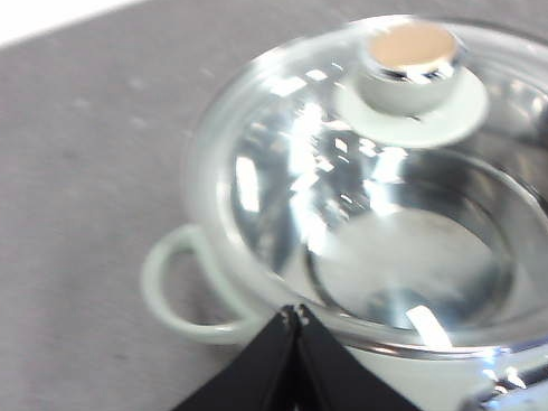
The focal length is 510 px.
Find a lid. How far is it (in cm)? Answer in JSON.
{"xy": [409, 134], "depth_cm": 23.6}
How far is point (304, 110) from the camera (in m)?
0.344
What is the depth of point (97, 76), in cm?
62.4
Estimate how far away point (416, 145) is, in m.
0.234
